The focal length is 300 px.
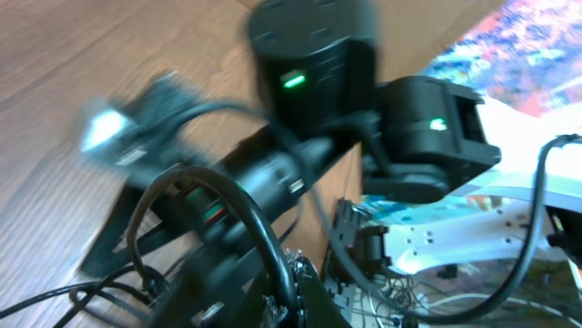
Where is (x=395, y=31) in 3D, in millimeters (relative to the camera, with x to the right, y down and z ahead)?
(262, -337, 746)

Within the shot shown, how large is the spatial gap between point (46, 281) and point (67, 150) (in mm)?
187

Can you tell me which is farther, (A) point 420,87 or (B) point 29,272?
(B) point 29,272

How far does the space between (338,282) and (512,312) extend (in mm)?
1017

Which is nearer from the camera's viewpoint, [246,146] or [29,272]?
[246,146]

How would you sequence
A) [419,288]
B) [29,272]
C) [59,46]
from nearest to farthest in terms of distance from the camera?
1. [29,272]
2. [59,46]
3. [419,288]

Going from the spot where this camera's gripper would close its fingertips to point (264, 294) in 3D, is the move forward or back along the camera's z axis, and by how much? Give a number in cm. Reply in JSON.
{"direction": "back", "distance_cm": 2.9}

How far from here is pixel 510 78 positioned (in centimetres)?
76.4

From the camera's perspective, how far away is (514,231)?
322 millimetres

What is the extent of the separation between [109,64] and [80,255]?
341 mm

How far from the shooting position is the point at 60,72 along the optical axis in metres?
0.488

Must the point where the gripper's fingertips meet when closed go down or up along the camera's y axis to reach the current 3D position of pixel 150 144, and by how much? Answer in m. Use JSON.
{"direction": "up", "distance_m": 0.043}

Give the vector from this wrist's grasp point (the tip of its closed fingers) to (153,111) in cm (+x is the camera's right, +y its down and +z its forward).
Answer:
(-6.2, -5.8, 3.9)

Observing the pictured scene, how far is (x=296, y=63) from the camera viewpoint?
0.137m

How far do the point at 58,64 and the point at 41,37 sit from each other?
58 millimetres

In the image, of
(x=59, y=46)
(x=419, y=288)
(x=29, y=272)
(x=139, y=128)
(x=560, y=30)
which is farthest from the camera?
(x=419, y=288)

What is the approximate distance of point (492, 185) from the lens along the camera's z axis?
21.7 centimetres

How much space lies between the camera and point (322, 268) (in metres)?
0.565

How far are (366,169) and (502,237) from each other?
0.248 m

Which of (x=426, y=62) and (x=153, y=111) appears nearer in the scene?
(x=153, y=111)

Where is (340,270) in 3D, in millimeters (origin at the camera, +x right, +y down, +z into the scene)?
(85, 185, 518)

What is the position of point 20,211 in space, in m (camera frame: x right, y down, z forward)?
(-0.357, 0.062, 0.385)

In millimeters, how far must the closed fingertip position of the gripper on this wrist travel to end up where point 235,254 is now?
60

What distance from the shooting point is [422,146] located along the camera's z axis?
0.175 m

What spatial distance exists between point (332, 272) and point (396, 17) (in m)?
0.613

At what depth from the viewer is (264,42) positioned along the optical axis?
14.0 centimetres

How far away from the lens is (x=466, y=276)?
4.908 feet
